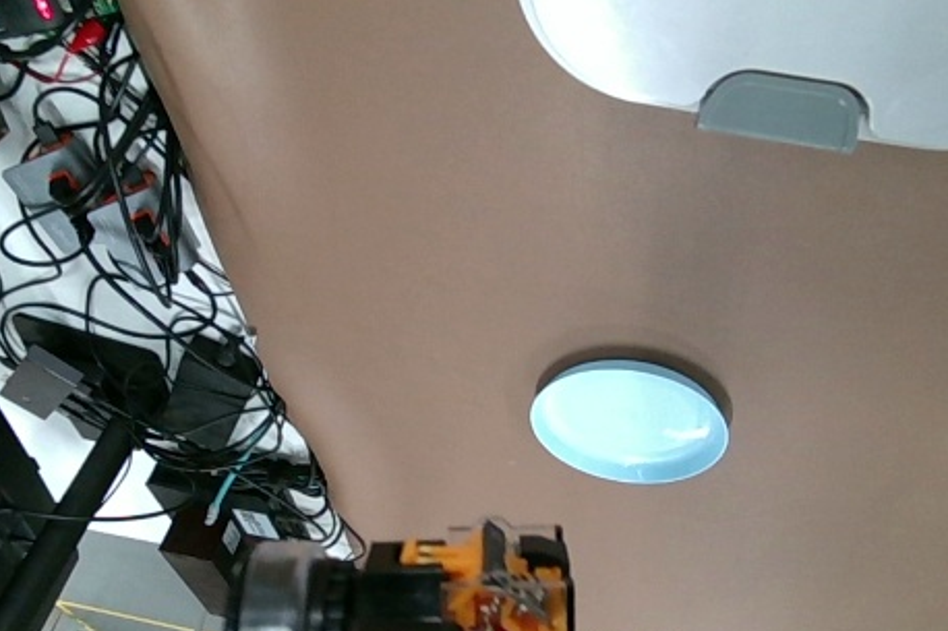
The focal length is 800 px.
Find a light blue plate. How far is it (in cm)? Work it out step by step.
Pixel: (624, 423)
Opposite edges: (530, 422), (725, 422)
Apparent size = 725 − 530 = 195 px
Actual size ≈ 18.1 cm
Depth = focal length × actual size / apparent size = 800 × 18.1 / 195 = 74.3 cm
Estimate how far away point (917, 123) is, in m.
0.318
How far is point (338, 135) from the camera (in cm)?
58.9
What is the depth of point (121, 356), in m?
0.915
